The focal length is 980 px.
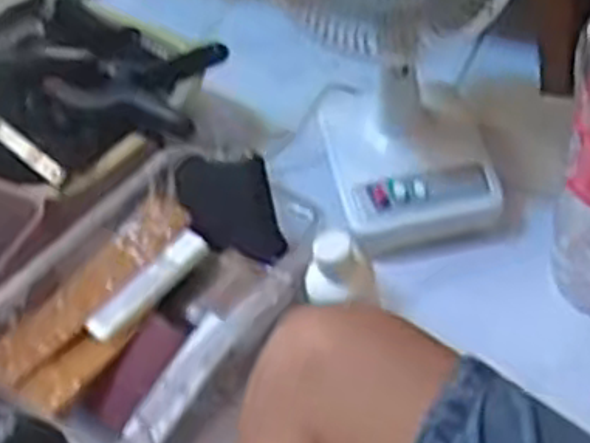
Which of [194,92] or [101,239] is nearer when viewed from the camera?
[101,239]

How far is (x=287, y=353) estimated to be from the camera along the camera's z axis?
0.560 m

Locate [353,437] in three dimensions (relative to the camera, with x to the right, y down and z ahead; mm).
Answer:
(33, 118, 546)

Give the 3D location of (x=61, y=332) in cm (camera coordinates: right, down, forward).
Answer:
(-17.2, 8.1, 74.5)

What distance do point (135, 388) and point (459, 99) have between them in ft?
1.303

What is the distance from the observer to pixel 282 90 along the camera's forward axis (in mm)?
1063

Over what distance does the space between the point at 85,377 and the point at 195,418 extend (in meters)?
0.092

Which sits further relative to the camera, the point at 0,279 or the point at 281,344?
the point at 0,279

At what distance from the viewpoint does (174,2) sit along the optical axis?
1.143m

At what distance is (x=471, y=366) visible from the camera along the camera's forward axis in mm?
542

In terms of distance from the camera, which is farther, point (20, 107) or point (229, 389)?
point (20, 107)

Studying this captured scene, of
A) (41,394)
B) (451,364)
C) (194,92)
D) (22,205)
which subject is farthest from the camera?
(194,92)

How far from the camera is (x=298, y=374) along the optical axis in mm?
555

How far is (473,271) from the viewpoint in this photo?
33.21 inches

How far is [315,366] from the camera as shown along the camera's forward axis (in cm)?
55.5

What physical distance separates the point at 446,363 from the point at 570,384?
0.284 m

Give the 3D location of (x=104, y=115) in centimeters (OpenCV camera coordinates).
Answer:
(-16.5, -9.2, 85.7)

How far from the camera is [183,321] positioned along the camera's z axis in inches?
30.17

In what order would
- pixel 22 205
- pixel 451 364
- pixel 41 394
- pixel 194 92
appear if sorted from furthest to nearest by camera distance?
pixel 194 92
pixel 22 205
pixel 41 394
pixel 451 364

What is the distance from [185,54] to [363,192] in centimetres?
22.1

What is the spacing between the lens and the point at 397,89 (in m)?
0.875

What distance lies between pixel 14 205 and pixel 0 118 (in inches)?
3.91

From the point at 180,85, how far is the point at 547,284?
1.273ft
